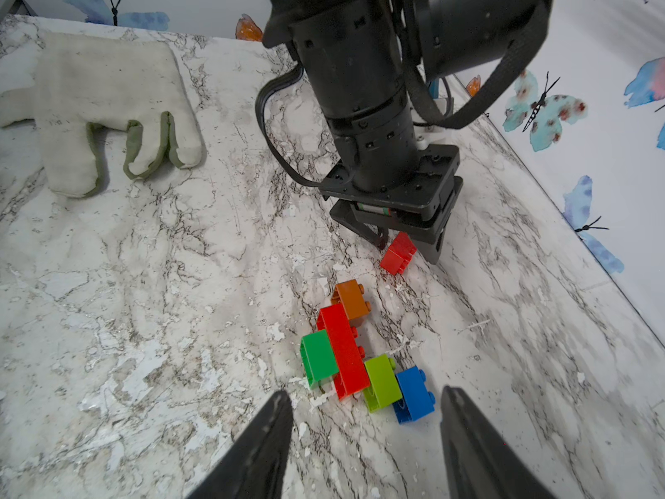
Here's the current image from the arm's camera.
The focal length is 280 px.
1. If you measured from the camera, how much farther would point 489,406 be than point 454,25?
11.7cm
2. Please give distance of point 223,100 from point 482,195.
38.5cm
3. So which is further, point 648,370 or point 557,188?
point 557,188
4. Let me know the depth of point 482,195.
38.7cm
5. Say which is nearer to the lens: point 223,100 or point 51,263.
point 51,263
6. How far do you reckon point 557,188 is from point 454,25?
43.5cm
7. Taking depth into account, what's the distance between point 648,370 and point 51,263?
59.0cm
